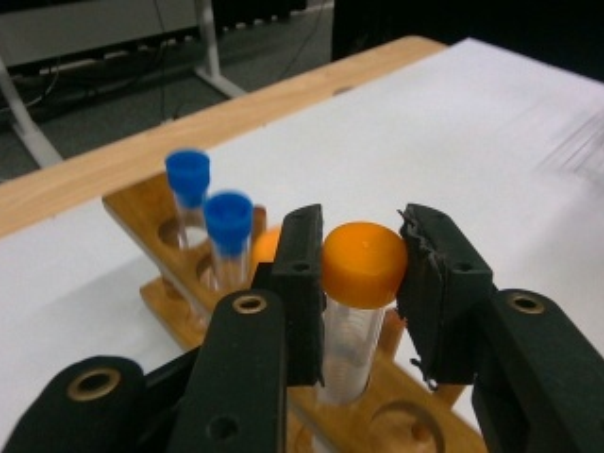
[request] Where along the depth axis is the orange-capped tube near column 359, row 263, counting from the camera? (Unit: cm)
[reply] 8.4 cm
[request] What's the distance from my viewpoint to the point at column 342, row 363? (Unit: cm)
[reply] 9.9 cm
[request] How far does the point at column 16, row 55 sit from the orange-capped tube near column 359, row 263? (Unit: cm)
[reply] 174.2 cm
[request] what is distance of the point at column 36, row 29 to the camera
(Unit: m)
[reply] 1.406 m
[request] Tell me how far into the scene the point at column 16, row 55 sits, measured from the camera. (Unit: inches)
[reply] 55.7 in
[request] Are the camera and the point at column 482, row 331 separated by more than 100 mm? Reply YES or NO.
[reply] NO
